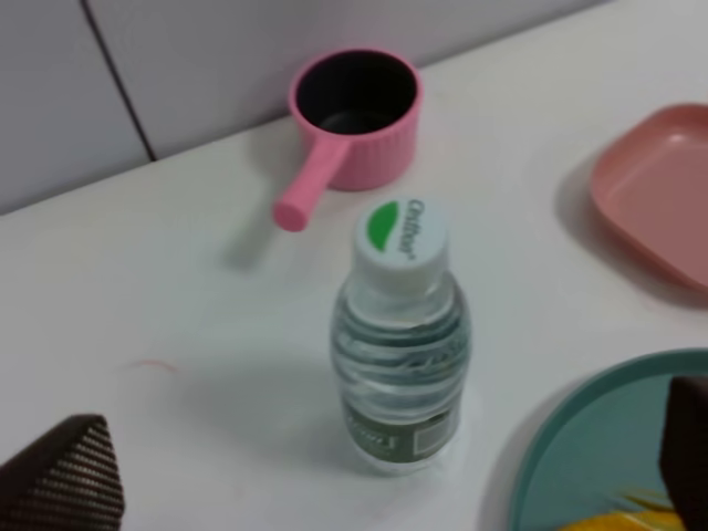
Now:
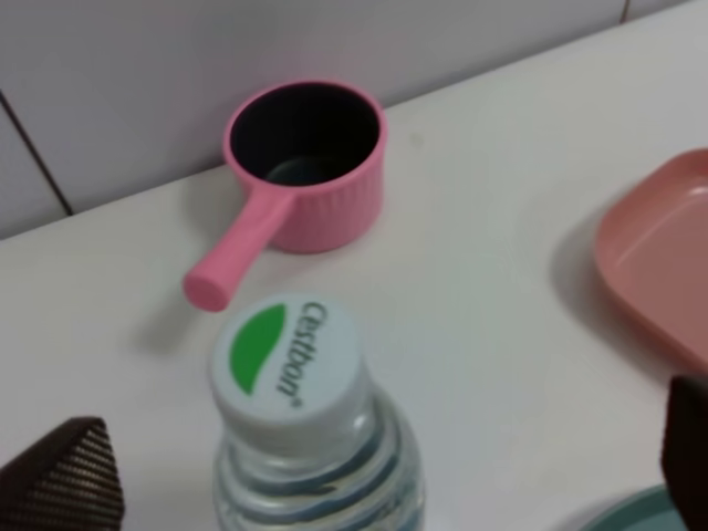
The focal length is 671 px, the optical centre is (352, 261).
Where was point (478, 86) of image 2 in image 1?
[572, 36]
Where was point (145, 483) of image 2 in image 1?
[310, 354]
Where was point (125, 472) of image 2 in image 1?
[293, 346]
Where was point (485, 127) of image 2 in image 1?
[578, 74]
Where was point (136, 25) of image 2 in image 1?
out of view
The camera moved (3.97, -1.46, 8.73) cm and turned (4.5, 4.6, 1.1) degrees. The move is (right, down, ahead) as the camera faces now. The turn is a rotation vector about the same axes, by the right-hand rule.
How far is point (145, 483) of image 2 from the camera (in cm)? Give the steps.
Match in image 1: (310, 354)
Lens distortion: small
Corrected for the turn = (310, 354) rotated by (-4.5, -4.6, -1.1) degrees = (257, 411)
Disparity in x = 257 − 145 = 112 px
Pixels from centre = 257 − 352 = -95 px
Depth = (focal length × move right − pixels from centre × move ahead) ÷ disparity = (671 × 3.97 − (-95) × 8.73) ÷ 112 = (2663.87 − (-829.35)) ÷ 112 = 3493.22 ÷ 112 = 31.2 cm
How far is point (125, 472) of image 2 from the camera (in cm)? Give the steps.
Match in image 1: (293, 346)
Lens distortion: small
Corrected for the turn = (293, 346) rotated by (-4.5, -4.6, -1.1) degrees = (239, 403)
Disparity in x = 239 − 125 = 114 px
Pixels from centre = 239 − 352 = -113 px
Depth = (focal length × move right − pixels from centre × move ahead) ÷ disparity = (671 × 3.97 − (-113) × 8.73) ÷ 114 = (2663.87 − (-986.49)) ÷ 114 = 3650.36 ÷ 114 = 32.0 cm
